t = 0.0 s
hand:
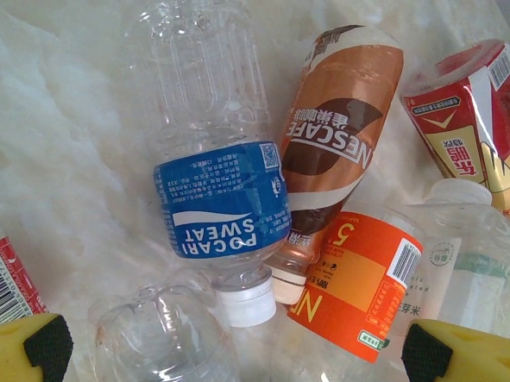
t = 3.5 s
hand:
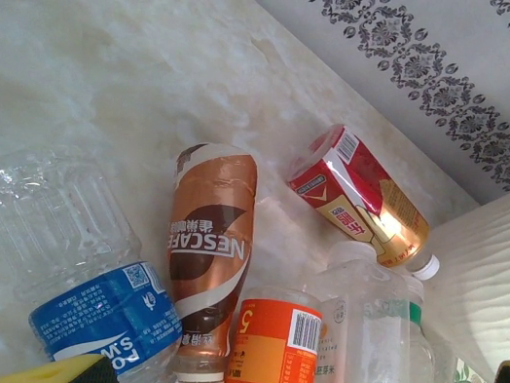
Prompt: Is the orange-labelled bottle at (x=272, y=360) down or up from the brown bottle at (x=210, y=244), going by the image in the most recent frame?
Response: down

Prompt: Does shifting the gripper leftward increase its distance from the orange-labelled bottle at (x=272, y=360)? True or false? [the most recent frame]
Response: false

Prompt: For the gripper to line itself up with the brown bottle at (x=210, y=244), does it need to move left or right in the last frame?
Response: left

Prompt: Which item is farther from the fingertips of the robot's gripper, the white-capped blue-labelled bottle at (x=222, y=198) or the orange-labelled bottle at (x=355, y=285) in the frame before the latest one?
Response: the orange-labelled bottle

